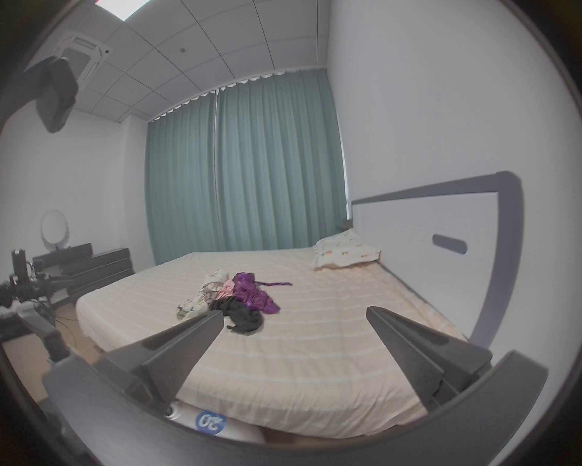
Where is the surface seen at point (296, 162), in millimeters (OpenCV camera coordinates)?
(65, -878, 1838)

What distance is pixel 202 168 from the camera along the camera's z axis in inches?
78.33

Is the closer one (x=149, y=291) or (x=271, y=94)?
(x=149, y=291)

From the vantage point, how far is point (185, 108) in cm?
187.6

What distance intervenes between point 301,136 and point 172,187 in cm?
213.1

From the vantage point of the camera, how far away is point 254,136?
72.51 inches

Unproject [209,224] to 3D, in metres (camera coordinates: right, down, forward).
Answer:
(-1.179, -0.126, 2.109)

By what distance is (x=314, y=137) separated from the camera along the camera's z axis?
176.1 cm

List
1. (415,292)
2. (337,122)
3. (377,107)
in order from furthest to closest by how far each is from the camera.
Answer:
(337,122) → (377,107) → (415,292)

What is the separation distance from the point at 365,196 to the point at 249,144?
5.226 feet

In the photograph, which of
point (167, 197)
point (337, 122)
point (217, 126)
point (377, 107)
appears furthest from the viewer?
point (167, 197)

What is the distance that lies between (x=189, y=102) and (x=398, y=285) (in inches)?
138.23

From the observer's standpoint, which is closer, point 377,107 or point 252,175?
point 377,107

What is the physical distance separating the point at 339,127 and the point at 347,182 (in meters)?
0.71

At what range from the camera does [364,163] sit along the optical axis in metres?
1.09

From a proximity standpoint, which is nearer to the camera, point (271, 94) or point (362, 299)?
point (362, 299)

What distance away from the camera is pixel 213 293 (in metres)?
0.64

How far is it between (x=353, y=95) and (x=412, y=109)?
2.862ft

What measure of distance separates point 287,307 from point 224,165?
6.606 ft

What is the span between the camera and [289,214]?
1.95 m

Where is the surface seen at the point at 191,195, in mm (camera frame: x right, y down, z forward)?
(-1499, -565, 2086)

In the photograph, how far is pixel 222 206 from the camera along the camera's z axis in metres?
2.04

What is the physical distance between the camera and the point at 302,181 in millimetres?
1872
